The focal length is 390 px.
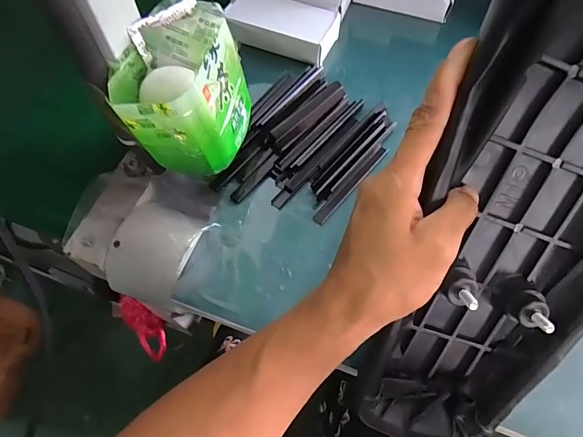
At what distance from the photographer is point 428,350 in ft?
0.90

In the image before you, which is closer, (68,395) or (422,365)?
(422,365)

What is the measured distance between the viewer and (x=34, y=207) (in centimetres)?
118.3

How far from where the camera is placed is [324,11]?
0.47 meters

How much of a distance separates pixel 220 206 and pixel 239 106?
9.6cm

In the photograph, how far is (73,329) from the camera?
42.76 inches

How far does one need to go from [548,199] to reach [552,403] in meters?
0.17

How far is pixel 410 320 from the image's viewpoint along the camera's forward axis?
25.5 cm

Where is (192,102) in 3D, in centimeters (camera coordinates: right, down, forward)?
(-7.0, -8.2, 27.7)

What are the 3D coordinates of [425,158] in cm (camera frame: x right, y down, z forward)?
(6.8, -3.1, 19.6)

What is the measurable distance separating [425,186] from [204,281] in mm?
214

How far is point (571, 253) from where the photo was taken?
0.793 ft

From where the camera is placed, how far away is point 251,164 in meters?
0.39

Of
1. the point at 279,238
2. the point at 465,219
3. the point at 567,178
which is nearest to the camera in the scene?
the point at 465,219

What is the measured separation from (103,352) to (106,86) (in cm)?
107.5

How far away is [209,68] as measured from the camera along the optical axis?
0.932ft

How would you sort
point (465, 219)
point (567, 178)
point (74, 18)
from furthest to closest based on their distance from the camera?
point (74, 18) → point (567, 178) → point (465, 219)

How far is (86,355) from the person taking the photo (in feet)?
3.70

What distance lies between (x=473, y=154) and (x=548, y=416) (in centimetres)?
21.9

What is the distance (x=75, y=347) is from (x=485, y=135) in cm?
122.6

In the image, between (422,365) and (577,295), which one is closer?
(577,295)

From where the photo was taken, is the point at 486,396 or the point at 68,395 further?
the point at 68,395

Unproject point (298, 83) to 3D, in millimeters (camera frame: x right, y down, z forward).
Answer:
(8, -152, 441)
